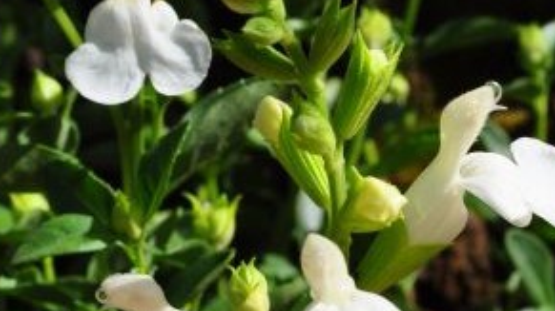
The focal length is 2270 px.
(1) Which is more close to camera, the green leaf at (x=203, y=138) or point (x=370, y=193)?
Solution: That's point (x=370, y=193).
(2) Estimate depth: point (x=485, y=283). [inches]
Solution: About 18.9 in from the camera.
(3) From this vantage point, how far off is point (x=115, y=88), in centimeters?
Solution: 29.2 cm from the camera.
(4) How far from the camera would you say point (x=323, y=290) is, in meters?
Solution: It's 0.272 m away.
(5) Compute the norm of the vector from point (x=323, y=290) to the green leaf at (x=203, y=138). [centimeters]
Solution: Looks like 6.5 cm.
